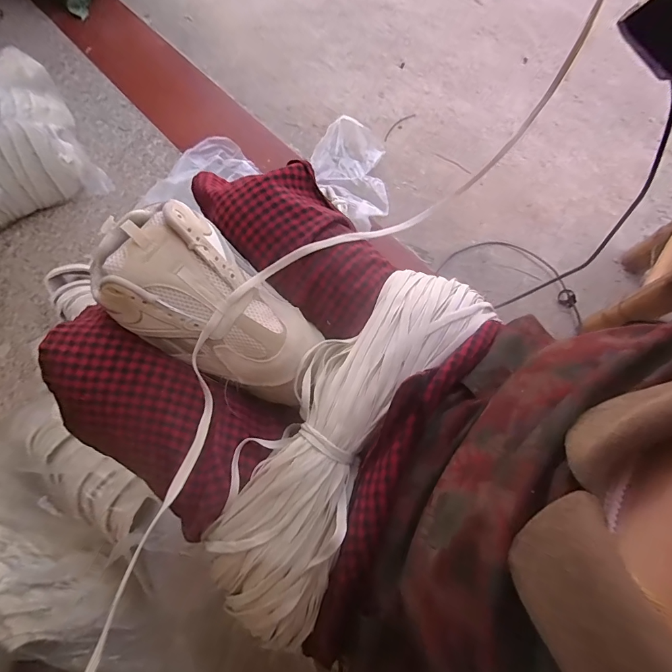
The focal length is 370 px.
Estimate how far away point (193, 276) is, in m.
0.300
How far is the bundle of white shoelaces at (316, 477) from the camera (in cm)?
33.5
